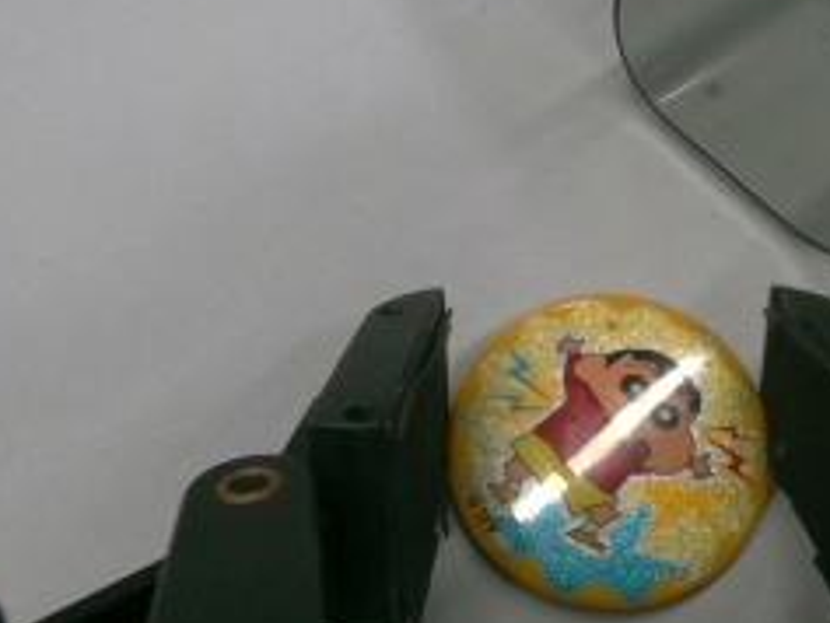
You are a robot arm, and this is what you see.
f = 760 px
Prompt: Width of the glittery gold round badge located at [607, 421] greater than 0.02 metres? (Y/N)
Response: Y

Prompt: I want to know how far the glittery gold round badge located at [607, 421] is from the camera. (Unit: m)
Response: 0.09 metres

